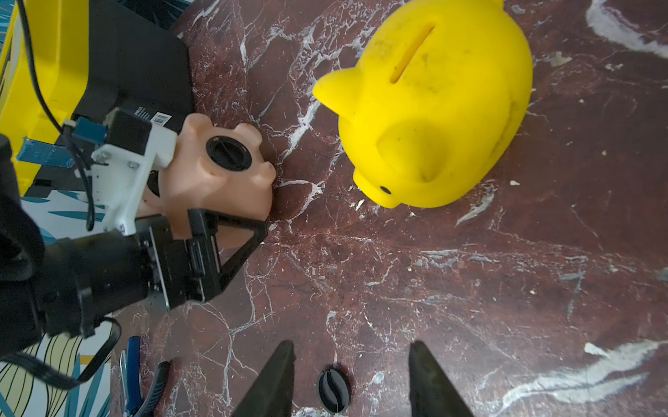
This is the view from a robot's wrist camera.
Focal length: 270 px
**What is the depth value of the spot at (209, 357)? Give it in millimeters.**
382mm

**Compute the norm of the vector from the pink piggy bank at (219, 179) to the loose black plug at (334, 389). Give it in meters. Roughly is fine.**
0.21m

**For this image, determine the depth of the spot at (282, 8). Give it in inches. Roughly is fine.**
13in

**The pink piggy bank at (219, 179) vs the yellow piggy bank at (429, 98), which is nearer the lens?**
The yellow piggy bank

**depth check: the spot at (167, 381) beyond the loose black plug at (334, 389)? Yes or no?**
Yes

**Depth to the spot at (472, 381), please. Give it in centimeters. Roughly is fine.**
19cm

